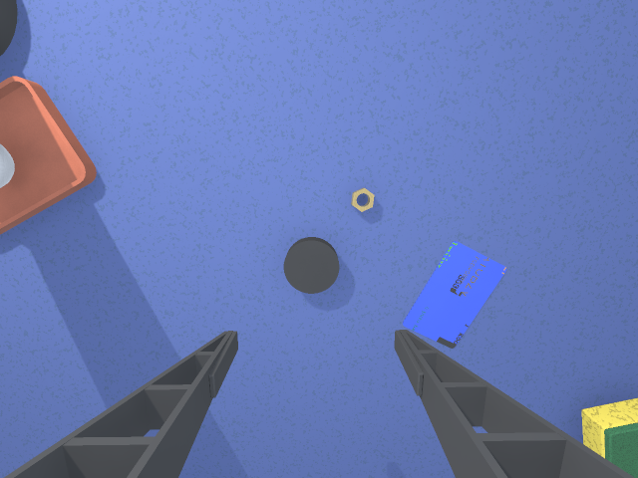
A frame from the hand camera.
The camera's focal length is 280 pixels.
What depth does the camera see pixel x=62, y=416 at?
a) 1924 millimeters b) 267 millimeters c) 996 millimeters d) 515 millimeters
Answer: b
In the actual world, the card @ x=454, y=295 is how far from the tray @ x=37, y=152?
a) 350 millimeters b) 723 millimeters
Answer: a
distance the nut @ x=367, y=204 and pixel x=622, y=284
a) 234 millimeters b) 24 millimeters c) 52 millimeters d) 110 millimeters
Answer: a
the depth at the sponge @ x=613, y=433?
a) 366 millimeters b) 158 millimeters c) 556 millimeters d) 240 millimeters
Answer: d
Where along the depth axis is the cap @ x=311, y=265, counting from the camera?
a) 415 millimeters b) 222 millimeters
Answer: b
